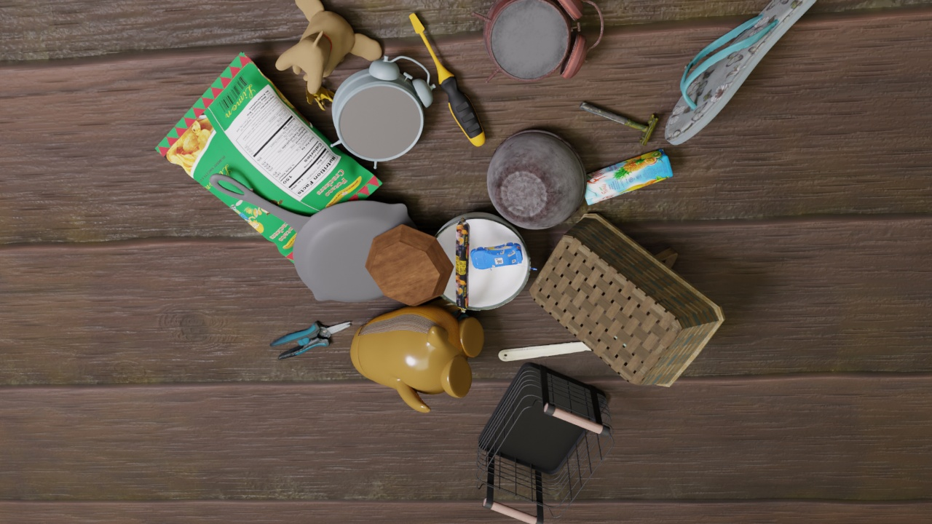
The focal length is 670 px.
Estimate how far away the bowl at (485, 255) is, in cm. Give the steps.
Opposite edges: (483, 212), (483, 310)
True size across the view ~ 14.8 cm
Apparent size = 310 - 212 = 98 px
Distance from the camera = focal length * true size / apparent size = 670 * 14.8 / 98 = 101.2 cm
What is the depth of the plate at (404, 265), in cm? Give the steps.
Opposite edges: (370, 247), (448, 281)
True size across the view ~ 12.4 cm
Apparent size = sqrt((448 - 370)**2 + (281 - 247)**2) = 85 px
Distance from the camera = focal length * true size / apparent size = 670 * 12.4 / 85 = 97.7 cm
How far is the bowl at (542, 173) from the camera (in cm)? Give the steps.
Opposite edges: (536, 129), (536, 229)
True size across the view ~ 14.0 cm
Apparent size = 229 - 129 = 100 px
Distance from the camera = focal length * true size / apparent size = 670 * 14.0 / 100 = 93.8 cm
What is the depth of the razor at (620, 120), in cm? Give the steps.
Opposite edges: (581, 102), (648, 141)
True size across the view ~ 10.6 cm
Apparent size = sqrt((648 - 581)**2 + (141 - 102)**2) = 78 px
Distance from the camera = focal length * true size / apparent size = 670 * 10.6 / 78 = 91.1 cm
